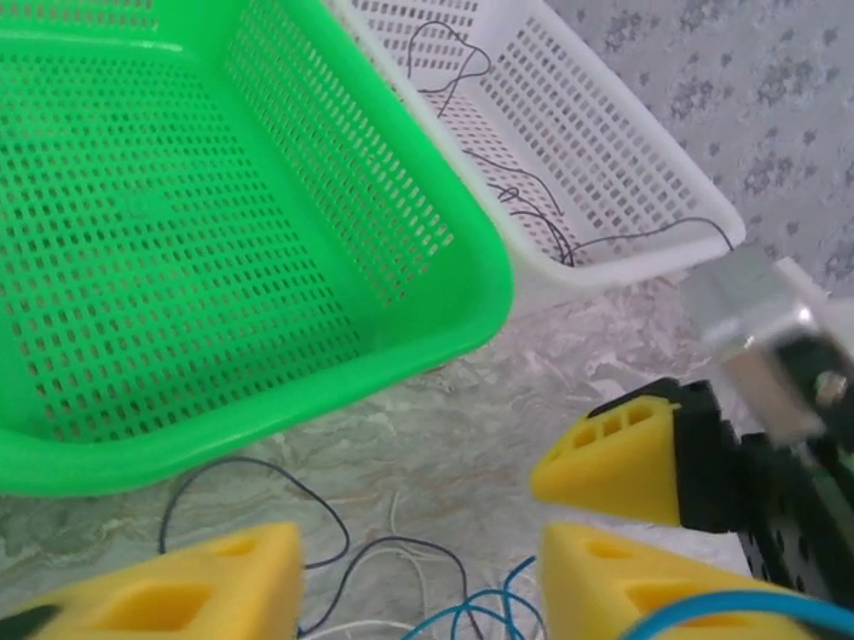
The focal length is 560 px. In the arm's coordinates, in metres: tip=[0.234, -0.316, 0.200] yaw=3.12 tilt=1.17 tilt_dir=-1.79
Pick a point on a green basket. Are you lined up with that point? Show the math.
Green basket: at (213, 241)
Going straight down, the gripper lands: below the picture
Gap right in the picture: about -0.059 m
Gap up in the picture: about 0.226 m
Picture right, in the arm's axes = (cos(yaw), sin(yaw)) = (cos(3.12), sin(3.12)) = (-1.000, 0.022)
Picture up, in the arm's axes = (-sin(yaw), cos(yaw)) = (-0.022, -1.000)
Move = gap right * picture right + gap up * picture up = -0.059 * (-1.000, 0.022) + 0.226 * (-0.022, -1.000) = (0.054, -0.227) m
New position = tip + move = (0.234, -0.316) + (0.054, -0.227) = (0.288, -0.543) m
Length of the move = sqrt(0.054^2 + (-0.227)^2) = 0.233 m
Lined up (within 0.02 m)? 0.233 >= 0.02, so no
